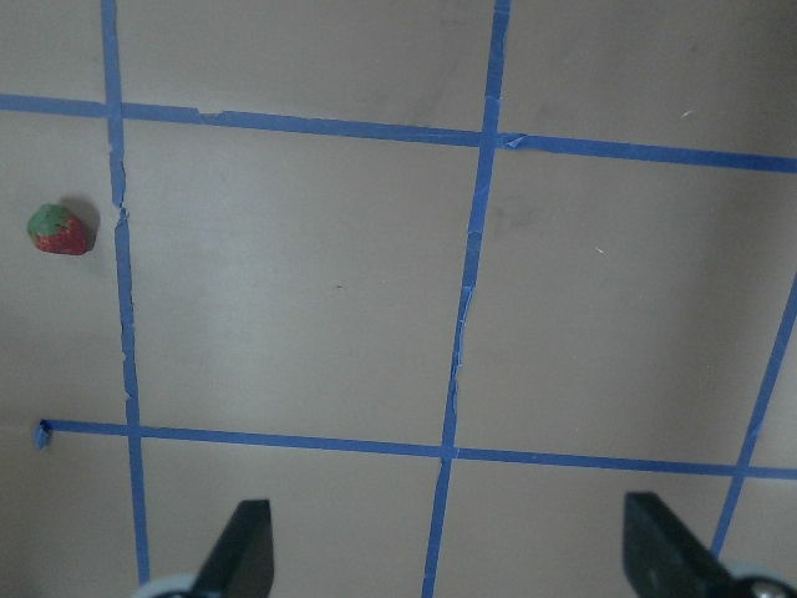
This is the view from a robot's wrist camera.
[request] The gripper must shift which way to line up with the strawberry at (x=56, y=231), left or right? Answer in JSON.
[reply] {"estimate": "left"}
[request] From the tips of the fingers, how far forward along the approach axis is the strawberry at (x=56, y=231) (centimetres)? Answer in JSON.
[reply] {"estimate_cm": 21.4}
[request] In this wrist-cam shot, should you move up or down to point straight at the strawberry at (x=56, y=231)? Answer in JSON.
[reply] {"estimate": "up"}
